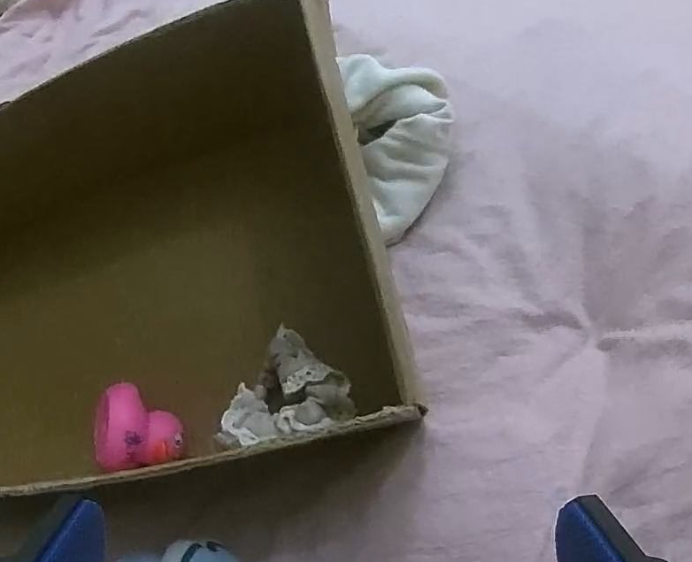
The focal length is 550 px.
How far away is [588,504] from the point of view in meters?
0.09

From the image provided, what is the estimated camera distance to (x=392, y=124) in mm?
316

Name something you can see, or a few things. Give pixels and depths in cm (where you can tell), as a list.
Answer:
- pink duck (135, 428): 23.1 cm
- cardboard box (364, 192): 18.6 cm
- beige scrunchie (284, 396)
- white garment (400, 131): 30.8 cm

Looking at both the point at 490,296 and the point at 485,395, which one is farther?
the point at 490,296

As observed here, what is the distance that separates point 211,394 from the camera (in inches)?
10.40

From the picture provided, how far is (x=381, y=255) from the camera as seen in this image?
0.18 m

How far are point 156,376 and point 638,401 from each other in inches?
9.34

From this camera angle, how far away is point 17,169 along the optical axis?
0.877 feet

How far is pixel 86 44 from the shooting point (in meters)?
0.63

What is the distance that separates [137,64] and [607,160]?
0.26 m

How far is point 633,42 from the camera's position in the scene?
36.5 centimetres

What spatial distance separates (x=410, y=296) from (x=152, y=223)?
6.08 inches

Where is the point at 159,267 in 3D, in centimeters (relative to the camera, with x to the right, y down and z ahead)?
(-10.5, -0.9, 29.5)

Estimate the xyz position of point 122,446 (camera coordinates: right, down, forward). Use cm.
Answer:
(-10.3, 7.4, 22.7)

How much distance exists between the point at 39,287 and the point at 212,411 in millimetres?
153

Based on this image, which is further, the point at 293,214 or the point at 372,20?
the point at 372,20

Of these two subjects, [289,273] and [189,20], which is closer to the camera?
[189,20]

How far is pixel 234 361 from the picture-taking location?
0.27m
